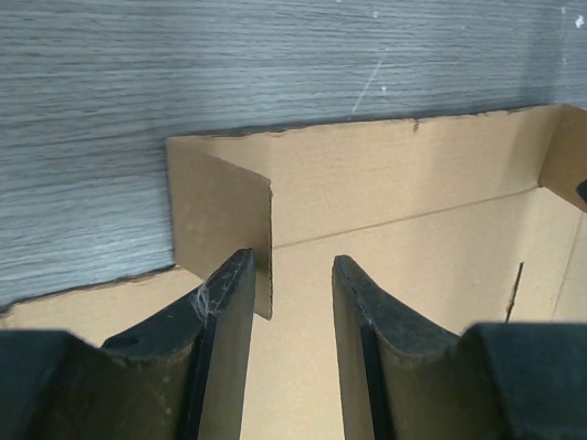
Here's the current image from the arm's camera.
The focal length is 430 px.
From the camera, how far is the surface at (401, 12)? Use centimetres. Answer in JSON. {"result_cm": 19.9}
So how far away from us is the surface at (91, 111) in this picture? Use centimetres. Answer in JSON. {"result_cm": 15.5}
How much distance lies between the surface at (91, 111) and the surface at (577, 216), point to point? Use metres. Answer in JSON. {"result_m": 0.357}
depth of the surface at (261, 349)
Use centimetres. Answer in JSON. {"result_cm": 23.7}
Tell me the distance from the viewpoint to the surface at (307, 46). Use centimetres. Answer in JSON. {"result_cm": 18.3}
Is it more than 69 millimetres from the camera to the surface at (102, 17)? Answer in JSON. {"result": true}
